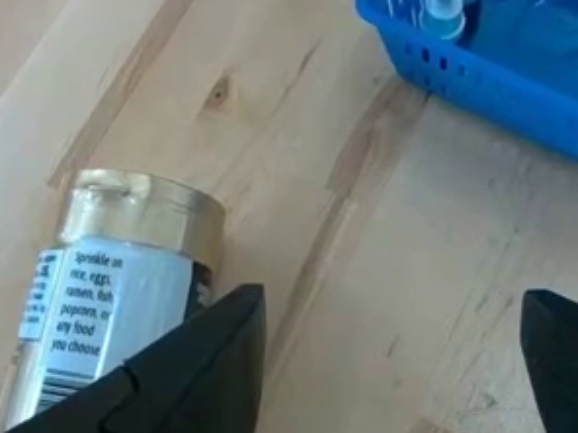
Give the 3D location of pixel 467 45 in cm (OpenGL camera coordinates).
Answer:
(7.7, 7.4, -26.5)

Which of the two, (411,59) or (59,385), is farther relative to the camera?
(411,59)

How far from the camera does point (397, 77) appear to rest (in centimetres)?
26.8

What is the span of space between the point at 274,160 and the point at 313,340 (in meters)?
0.08

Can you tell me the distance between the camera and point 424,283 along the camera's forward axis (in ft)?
0.79

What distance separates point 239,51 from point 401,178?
94mm

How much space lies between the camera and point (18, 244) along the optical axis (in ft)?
0.88

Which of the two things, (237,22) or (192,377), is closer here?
(192,377)

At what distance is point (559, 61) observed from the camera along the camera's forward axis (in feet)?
0.84

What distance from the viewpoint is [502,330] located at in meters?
0.23

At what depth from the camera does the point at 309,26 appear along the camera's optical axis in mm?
282

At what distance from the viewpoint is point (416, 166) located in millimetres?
254

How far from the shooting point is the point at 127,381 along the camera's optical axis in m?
0.07

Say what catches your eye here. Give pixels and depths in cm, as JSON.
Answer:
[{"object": "toppled spice jar", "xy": [108, 299], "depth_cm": 19.5}]

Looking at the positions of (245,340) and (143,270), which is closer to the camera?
(245,340)

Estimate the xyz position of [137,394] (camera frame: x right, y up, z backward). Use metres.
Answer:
(-0.016, -0.019, -0.069)

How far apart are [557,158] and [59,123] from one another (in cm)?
21.2

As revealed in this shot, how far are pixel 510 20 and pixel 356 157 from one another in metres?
0.09
